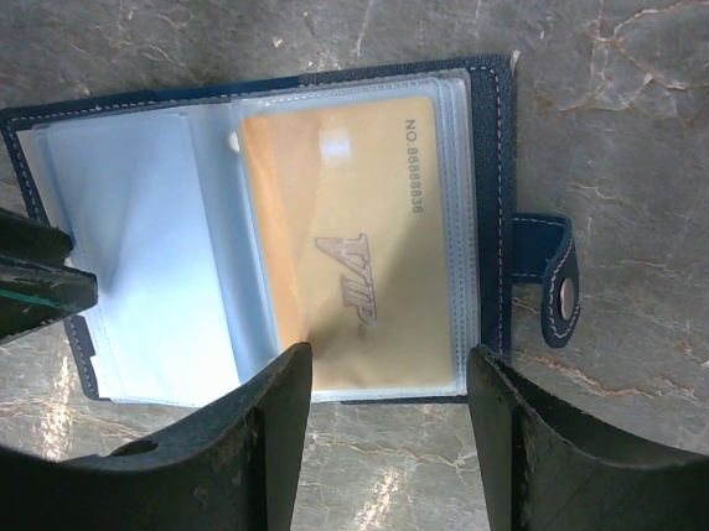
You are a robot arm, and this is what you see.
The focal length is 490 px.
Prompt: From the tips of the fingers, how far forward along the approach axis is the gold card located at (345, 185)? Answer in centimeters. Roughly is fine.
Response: Roughly 3 centimeters

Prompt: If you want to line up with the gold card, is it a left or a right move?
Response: Left

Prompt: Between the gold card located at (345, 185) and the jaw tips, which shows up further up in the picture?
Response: The gold card located at (345, 185)

